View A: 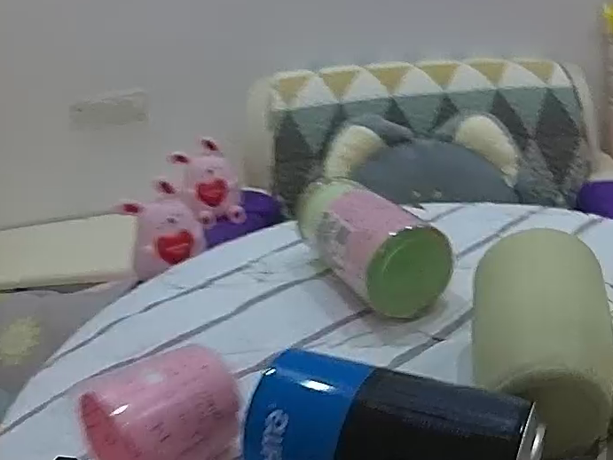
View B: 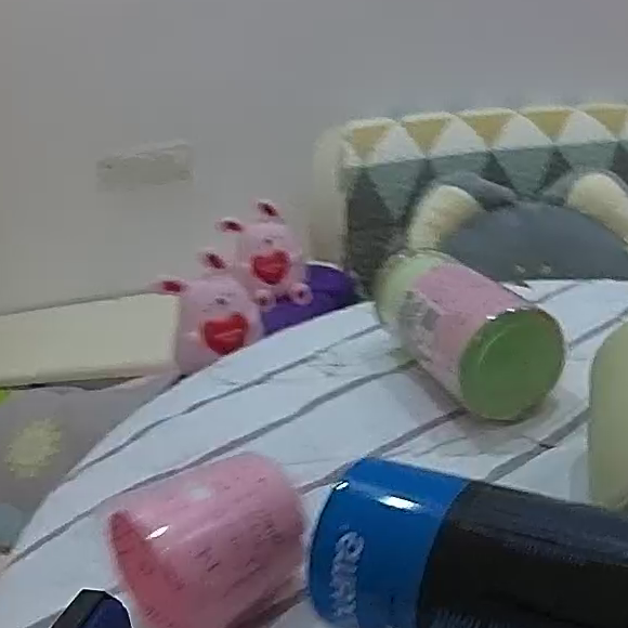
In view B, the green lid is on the right.
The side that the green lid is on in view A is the right.
